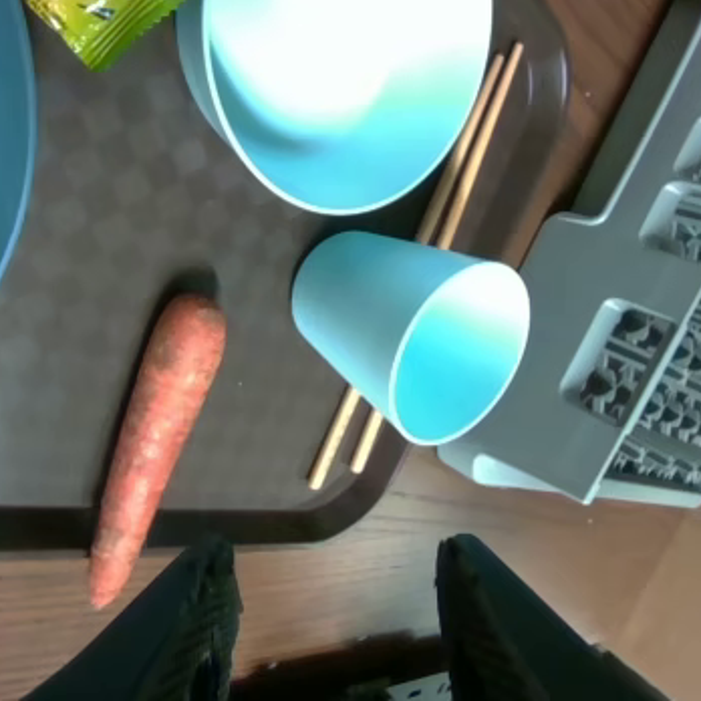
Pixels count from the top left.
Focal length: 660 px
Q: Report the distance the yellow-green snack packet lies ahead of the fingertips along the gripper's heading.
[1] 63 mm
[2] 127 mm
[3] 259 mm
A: [2]
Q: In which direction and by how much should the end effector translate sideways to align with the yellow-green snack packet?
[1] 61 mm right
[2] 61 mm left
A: [2]
